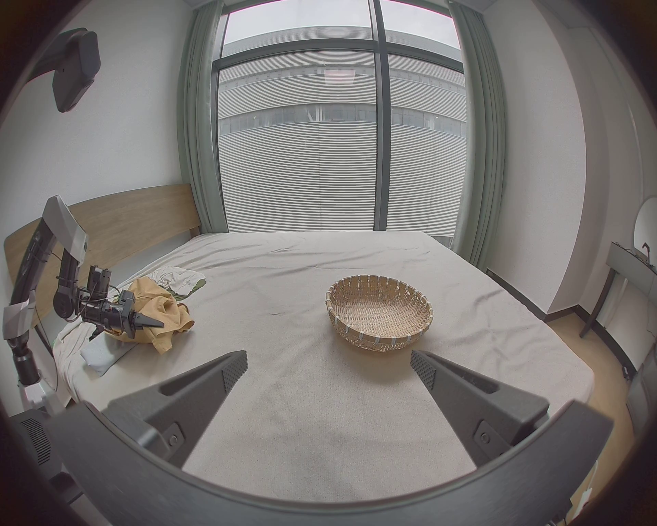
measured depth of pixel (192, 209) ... 50.6 inches
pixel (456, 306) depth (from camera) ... 19.4 inches
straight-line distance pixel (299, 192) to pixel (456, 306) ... 52.8 inches
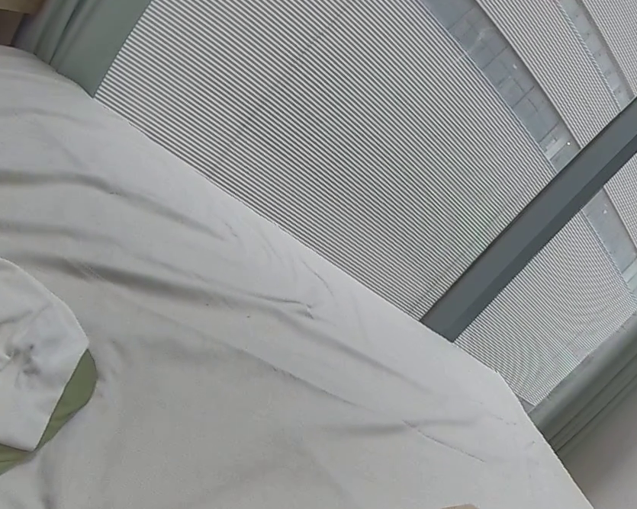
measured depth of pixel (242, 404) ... 17.1 inches
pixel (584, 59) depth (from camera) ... 46.7 inches
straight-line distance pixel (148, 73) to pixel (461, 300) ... 48.7 inches
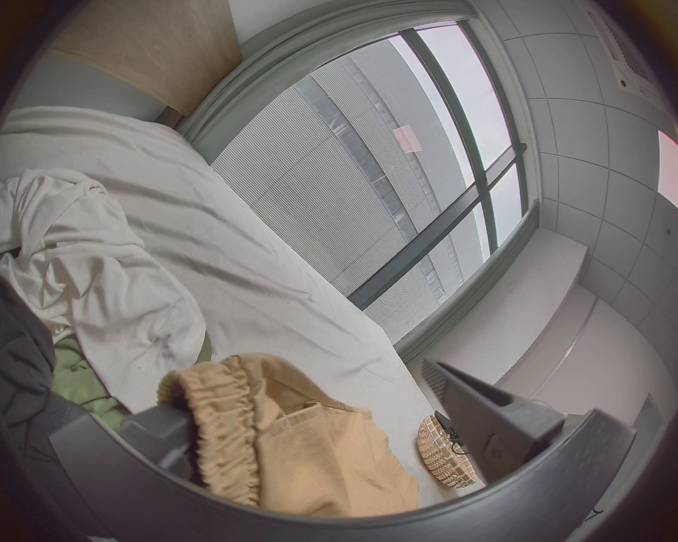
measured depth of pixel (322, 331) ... 20.3 inches
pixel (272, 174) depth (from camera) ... 35.8 inches
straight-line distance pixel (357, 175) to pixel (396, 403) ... 46.7 inches
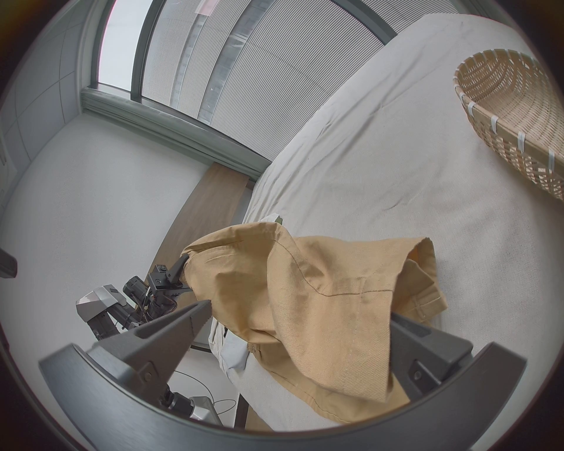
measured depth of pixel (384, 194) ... 9.1 inches
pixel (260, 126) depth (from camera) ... 44.6 inches
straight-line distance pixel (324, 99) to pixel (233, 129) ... 31.4 inches
